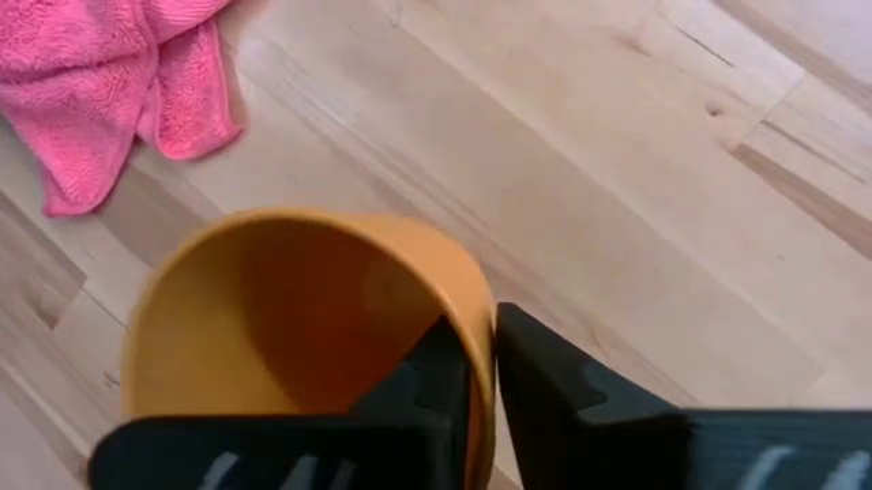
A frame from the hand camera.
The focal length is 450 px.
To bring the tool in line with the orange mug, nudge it left.
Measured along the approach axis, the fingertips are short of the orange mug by 14 mm.
